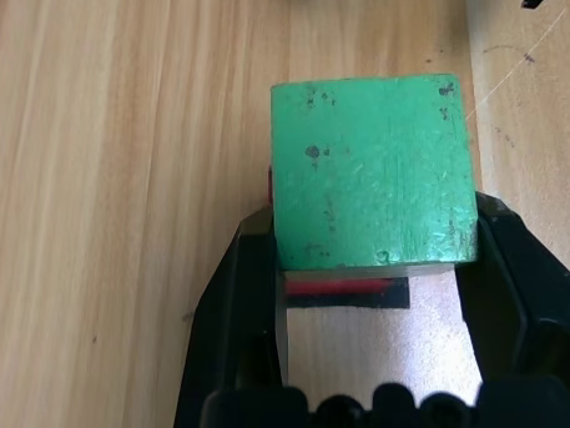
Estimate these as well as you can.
Work out how far the green block at 374,172 is from the spot at pixel 270,65. Use cm. Round it. Return JSON. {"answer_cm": 13}
what is distance of the green block at 374,172 to the camera
Use cm. Round it. Return JSON. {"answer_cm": 11}
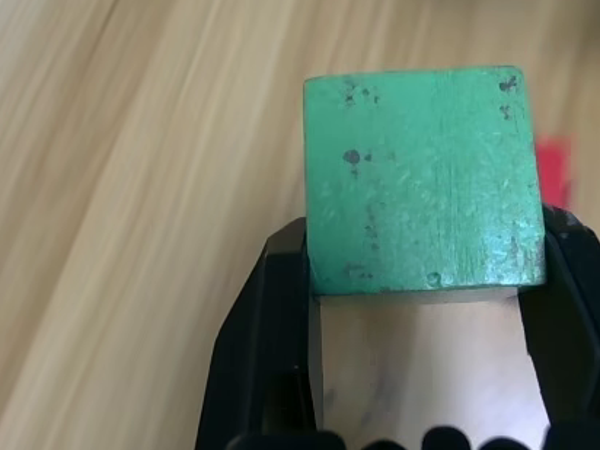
Work out how far the spot at pixel 275,26 is from the green block at 424,178. Use cm. Round it. Return JSON. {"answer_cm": 17}
what is distance of the spot at pixel 554,434 to the camera
Use cm. Round it. Return JSON. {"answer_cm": 6}
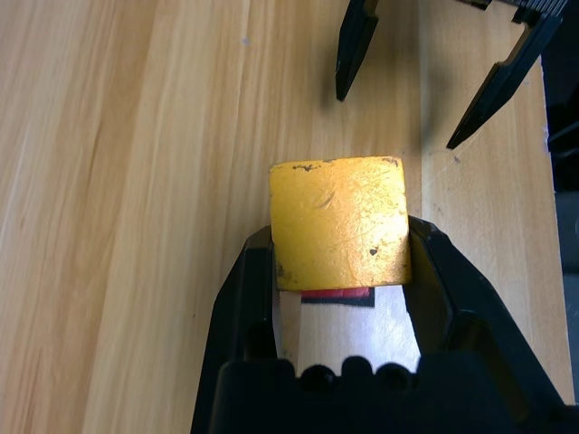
Work out how far the spot at pixel 102,278 is from the yellow block at 339,224. Use cm. Round it. Return JSON. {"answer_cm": 20}
what is distance of the spot at pixel 173,296 to the camera
Use cm. Round it. Return JSON. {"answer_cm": 24}
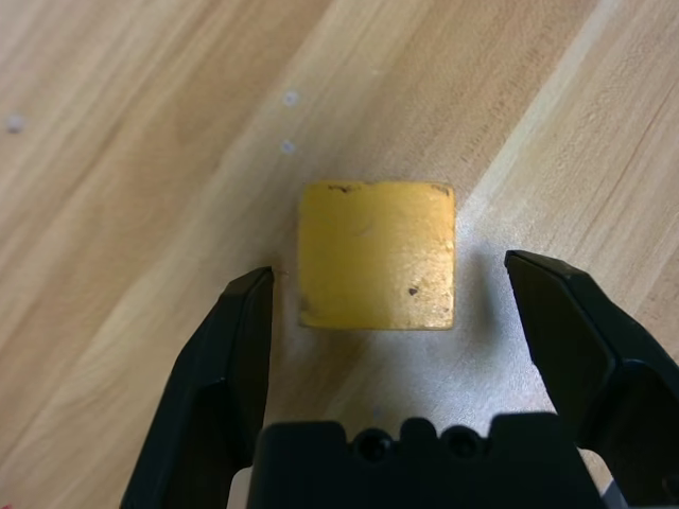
Work out how far the spot at pixel 80,144 is from the small matte yellow cube at 377,256. Use cm. Round it. Return JSON. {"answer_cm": 11}
what is distance of the spot at pixel 59,404 to the camera
Use cm. Round it. Return JSON. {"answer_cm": 14}
